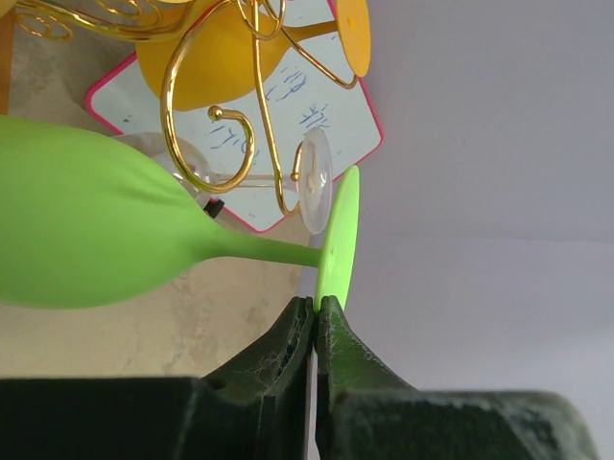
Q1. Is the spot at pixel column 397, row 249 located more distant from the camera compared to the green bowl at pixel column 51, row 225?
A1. yes

